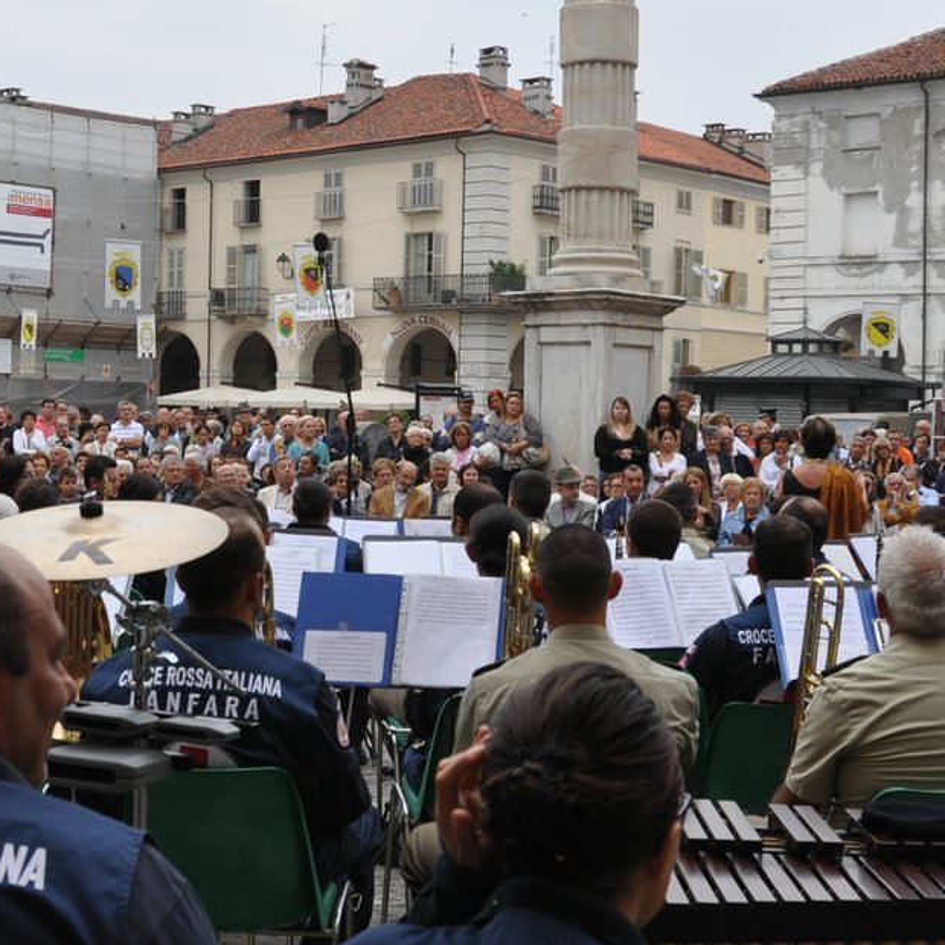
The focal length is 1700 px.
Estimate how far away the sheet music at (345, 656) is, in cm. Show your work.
Opposite edges: (300, 653), (389, 655)
True span ≈ 34.9 cm
Span in the image = √((389 − 300)² + (655 − 653)²) = 89 px
Depth = focal length × true span / span in the image = 1700 × 34.9 / 89 = 666.6 cm
